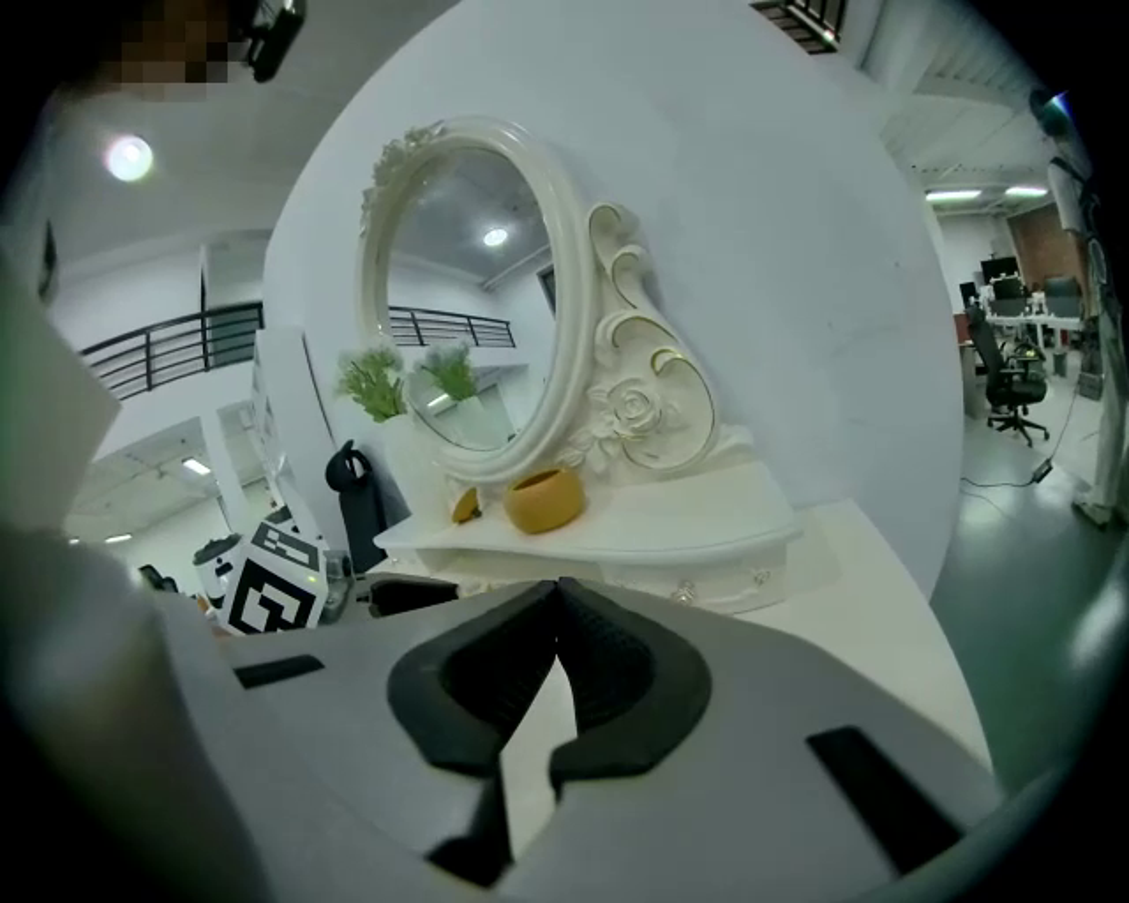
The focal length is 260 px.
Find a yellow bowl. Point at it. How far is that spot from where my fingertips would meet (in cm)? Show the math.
Where the fingertips would meet: pixel (548, 572), depth ~ 10.7 cm
Yellow bowl: pixel (544, 500), depth ~ 28.4 cm
Ahead = object depth - fingertip depth = 28.4 - 10.7 = 17.7 cm
Right of the fingertips ~ -1.6 cm
Down from the fingertips ~ 0.4 cm
Total distance = sqrt(ahead**2 + right**2 + down**2) = sqrt(17.7**2 + (-1.6)**2 + 0.4**2) = 17.8 cm
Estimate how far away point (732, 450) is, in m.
0.259
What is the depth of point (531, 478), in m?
0.337
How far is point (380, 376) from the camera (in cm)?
37.4
